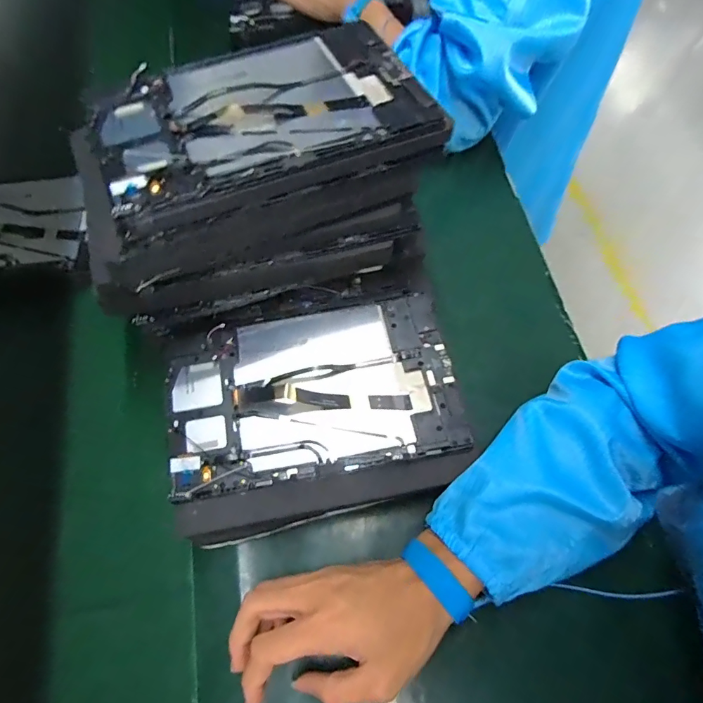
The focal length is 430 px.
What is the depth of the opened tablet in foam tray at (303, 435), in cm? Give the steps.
Opposite edges: (169, 454), (456, 379)
Actual size ≈ 25.7 cm
Apparent size = √((456 - 169)² + (454 - 379)²) = 297 px
Distance from the camera = focal length × actual size / apparent size = 430 × 25.7 / 297 = 37.2 cm
